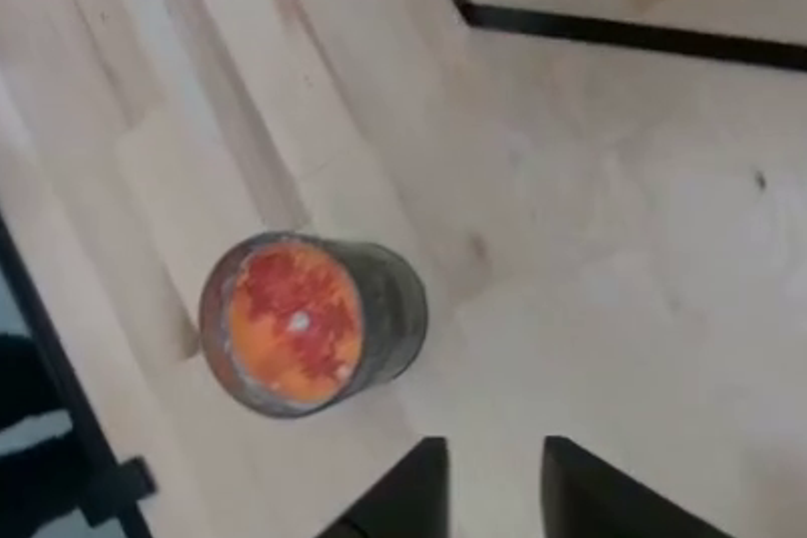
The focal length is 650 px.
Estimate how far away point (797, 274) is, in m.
0.287
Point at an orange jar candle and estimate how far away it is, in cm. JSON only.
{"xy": [312, 318], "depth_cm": 26.5}
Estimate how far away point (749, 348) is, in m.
0.296
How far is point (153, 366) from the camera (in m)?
0.389
